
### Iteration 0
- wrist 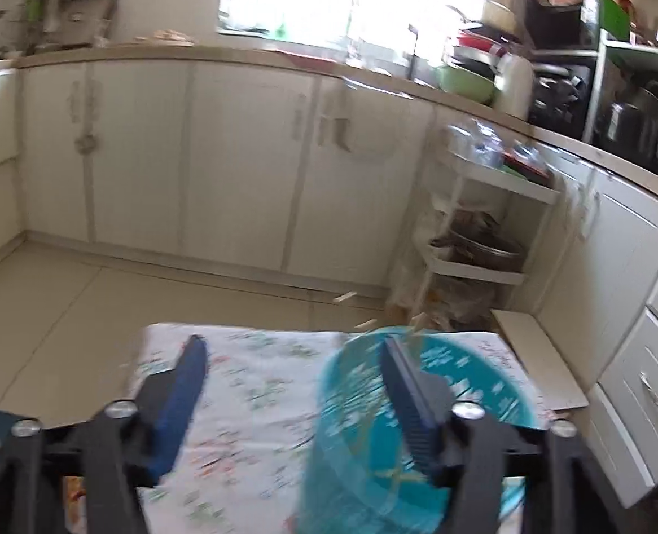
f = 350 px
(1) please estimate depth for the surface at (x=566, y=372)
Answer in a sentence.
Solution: Its depth is about 71.7 cm.
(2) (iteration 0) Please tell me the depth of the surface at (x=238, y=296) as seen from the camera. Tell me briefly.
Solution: 115.5 cm from the camera.

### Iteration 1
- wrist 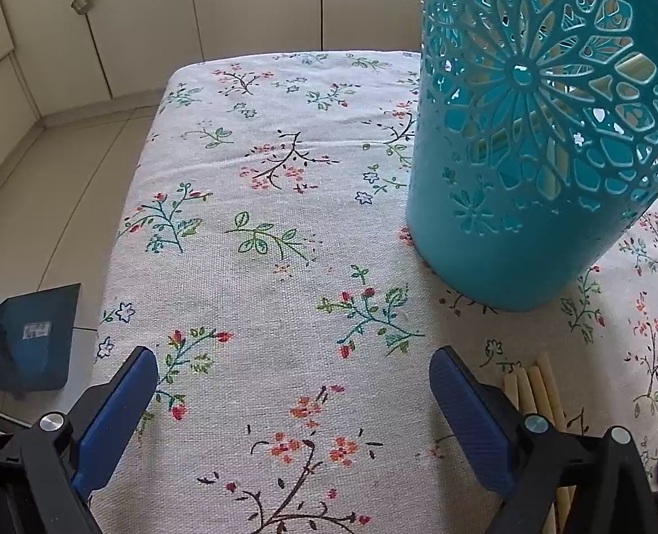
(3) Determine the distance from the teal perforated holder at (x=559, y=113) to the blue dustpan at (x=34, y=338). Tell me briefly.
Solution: About 80.7 cm, straight-line.
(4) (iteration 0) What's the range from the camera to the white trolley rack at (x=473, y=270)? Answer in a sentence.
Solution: I'd estimate 93.2 cm.
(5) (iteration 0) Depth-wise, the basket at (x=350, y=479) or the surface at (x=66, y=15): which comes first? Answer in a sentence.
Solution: Pretty sure it's the basket at (x=350, y=479).
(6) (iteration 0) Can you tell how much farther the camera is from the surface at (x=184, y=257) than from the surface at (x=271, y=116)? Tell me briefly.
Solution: Something like 21.1 cm.
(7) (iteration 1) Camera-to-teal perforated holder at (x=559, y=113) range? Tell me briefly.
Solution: Somewhere near 6.8 cm.
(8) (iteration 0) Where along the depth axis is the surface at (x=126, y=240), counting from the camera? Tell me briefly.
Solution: About 109.7 cm.
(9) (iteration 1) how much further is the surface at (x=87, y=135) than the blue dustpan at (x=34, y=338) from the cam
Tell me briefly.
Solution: by 43.2 cm
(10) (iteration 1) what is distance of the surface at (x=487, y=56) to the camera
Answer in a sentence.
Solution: I'd say 7.5 cm.
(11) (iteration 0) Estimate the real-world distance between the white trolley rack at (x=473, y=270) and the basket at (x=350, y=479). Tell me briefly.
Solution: About 90.6 cm.
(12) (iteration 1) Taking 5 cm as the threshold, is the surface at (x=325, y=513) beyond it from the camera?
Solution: yep
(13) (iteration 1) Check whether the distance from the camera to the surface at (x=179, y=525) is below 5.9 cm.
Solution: nope
